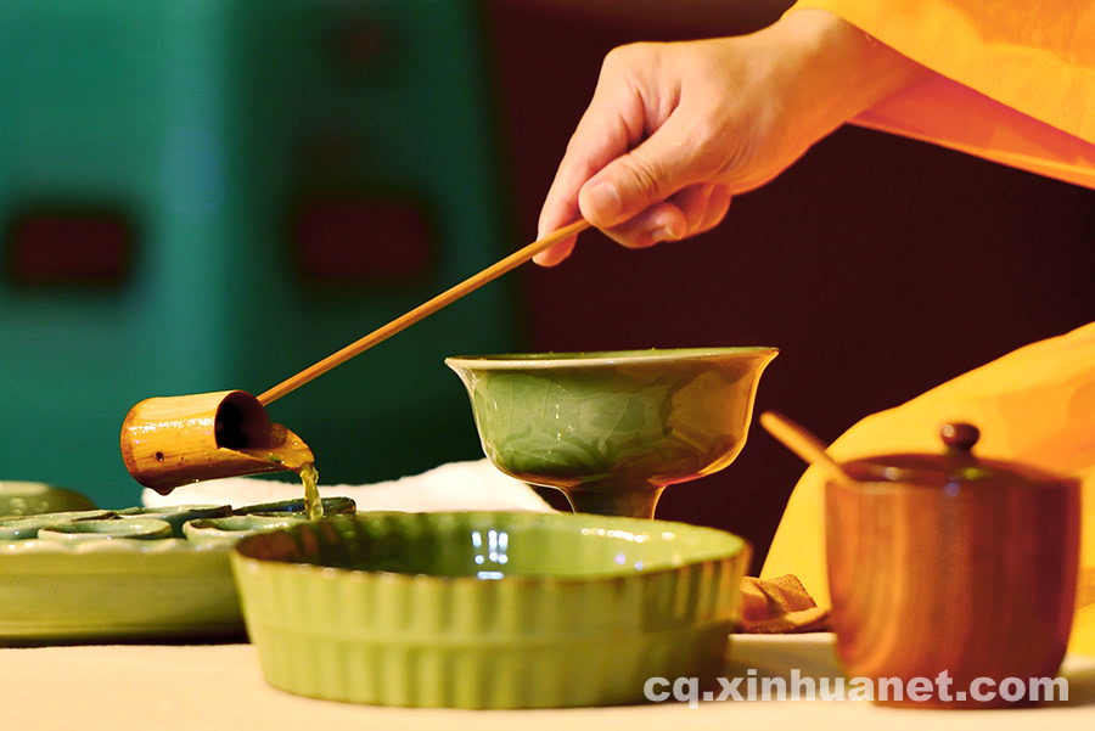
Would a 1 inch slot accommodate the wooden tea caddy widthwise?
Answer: Nope
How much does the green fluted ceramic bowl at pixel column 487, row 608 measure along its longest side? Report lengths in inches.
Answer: Around 6.6 inches long.
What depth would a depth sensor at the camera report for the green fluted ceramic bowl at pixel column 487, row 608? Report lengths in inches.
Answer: I'd estimate 22.5 inches.
